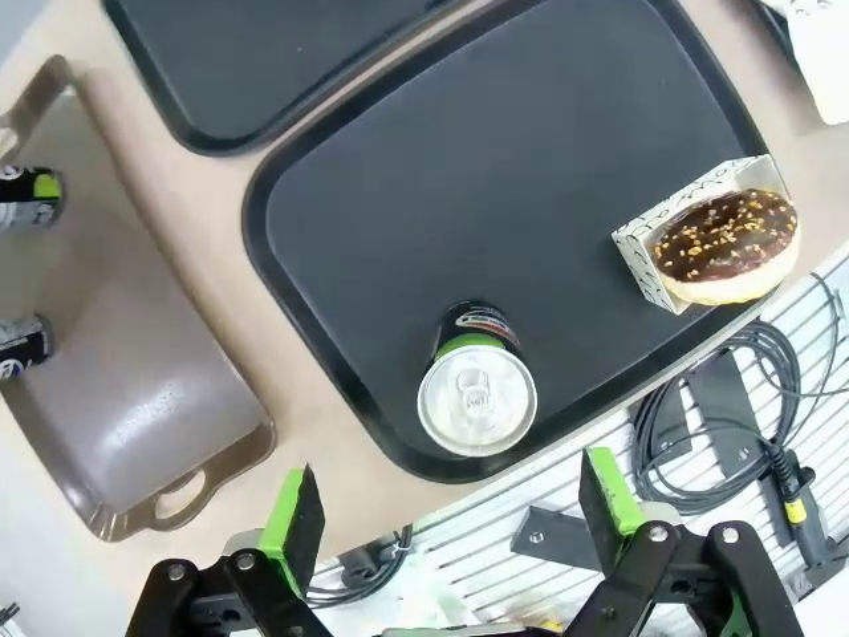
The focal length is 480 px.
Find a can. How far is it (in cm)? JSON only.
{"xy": [475, 404], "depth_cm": 21.3}
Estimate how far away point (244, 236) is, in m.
0.306
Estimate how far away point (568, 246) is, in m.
0.301
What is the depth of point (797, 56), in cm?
19.8
